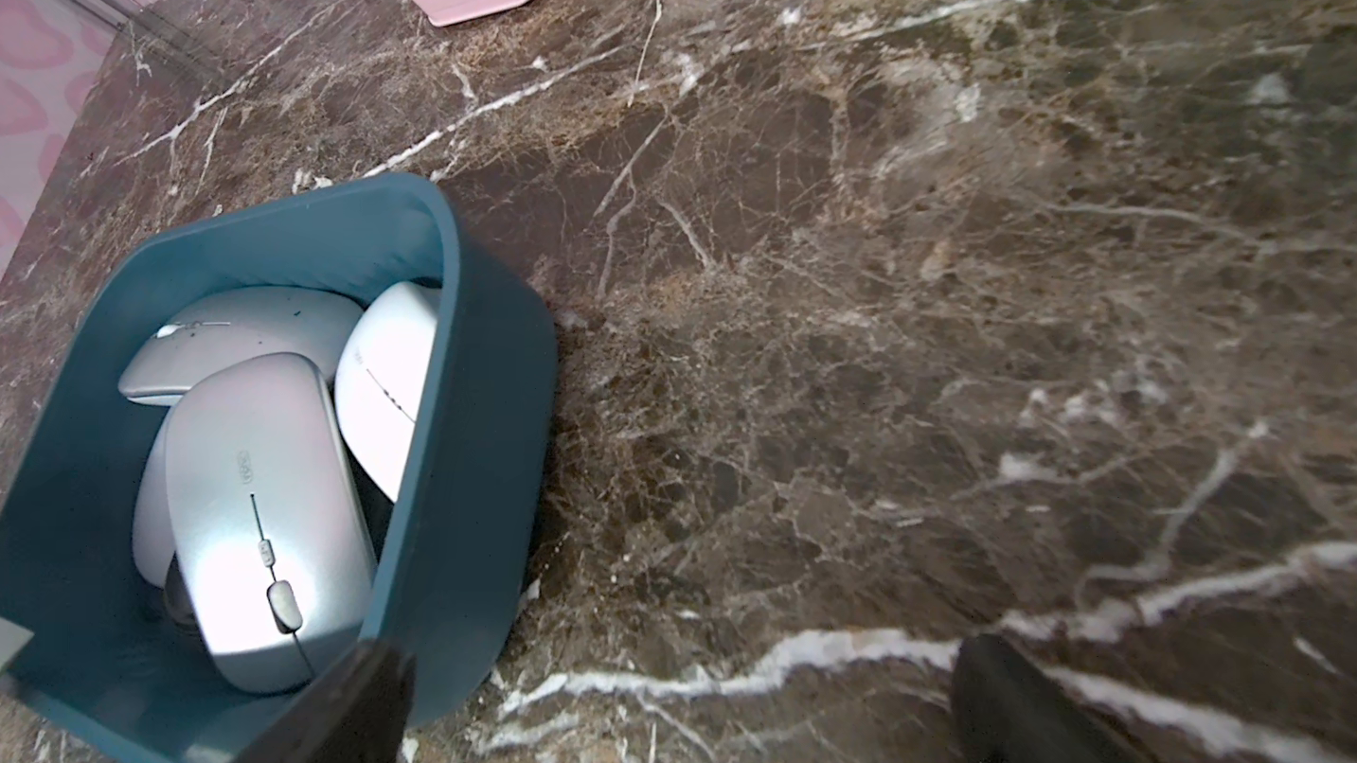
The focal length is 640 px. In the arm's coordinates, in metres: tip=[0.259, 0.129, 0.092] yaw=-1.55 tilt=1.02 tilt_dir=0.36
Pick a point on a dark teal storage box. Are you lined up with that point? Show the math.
Dark teal storage box: pixel (493, 375)
Where the gripper would land if lowered vertically: (829, 671)
Error right in the image ≈ -0.081 m
Error up in the image ≈ 0.072 m
Image right, in the arm's axes = (cos(yaw), sin(yaw)) = (cos(-1.55), sin(-1.55)) = (0.021, -1.000)
Image up, in the arm's axes = (-sin(yaw), cos(yaw)) = (1.000, 0.021)
Move = error right · image right + error up · image up = -0.081 · (0.021, -1.000) + 0.072 · (1.000, 0.021) = (0.070, 0.083) m
Goal = tip + move = (0.259, 0.129) + (0.070, 0.083) = (0.329, 0.212) m
Distance to move = √(0.070² + 0.083²) = 0.109 m
Lined up (within 0.02 m)? 0.109 ≥ 0.02, so no
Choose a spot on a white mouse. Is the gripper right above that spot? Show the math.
White mouse: pixel (380, 394)
Where the gripper would land if lowered vertically: (829, 671)
Error right in the image ≈ -0.139 m
Error up in the image ≈ 0.078 m
Image right, in the arm's axes = (cos(yaw), sin(yaw)) = (cos(-1.55), sin(-1.55)) = (0.021, -1.000)
Image up, in the arm's axes = (-sin(yaw), cos(yaw)) = (1.000, 0.021)
Move = error right · image right + error up · image up = -0.139 · (0.021, -1.000) + 0.078 · (1.000, 0.021) = (0.075, 0.141) m
Goal = tip + move = (0.259, 0.129) + (0.075, 0.141) = (0.334, 0.270) m
Distance to move = √(0.075² + 0.141²) = 0.160 m
Lined up (within 0.02 m)? 0.160 ≥ 0.02, so no
